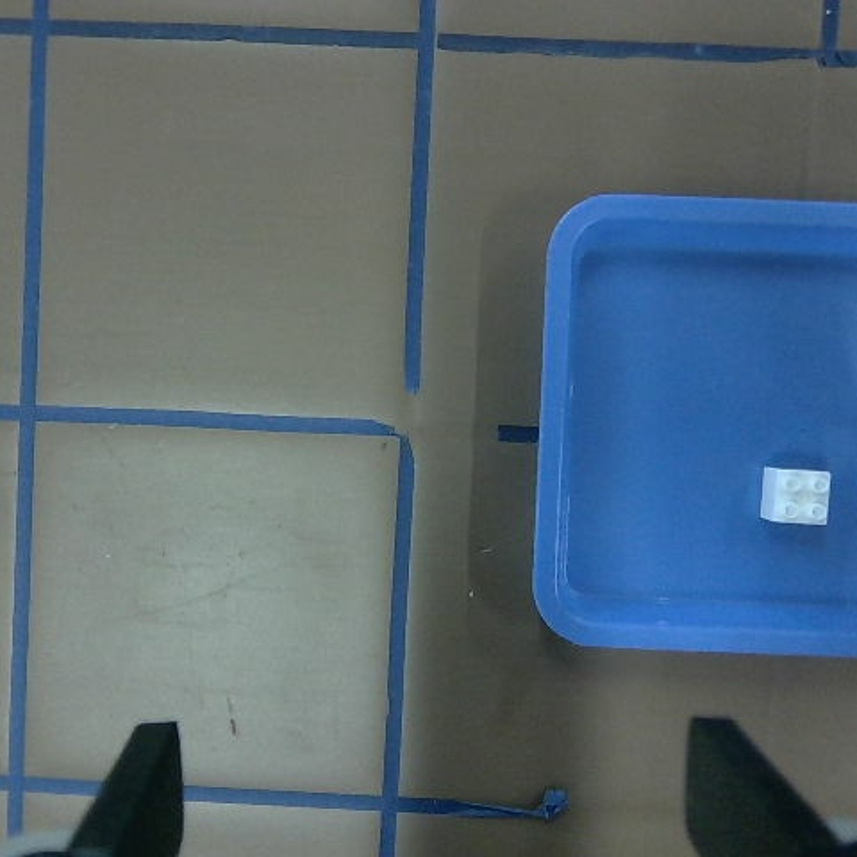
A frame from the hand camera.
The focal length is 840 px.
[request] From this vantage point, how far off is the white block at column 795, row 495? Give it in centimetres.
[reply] 49.7
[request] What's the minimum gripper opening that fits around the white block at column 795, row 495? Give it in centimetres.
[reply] 3.7
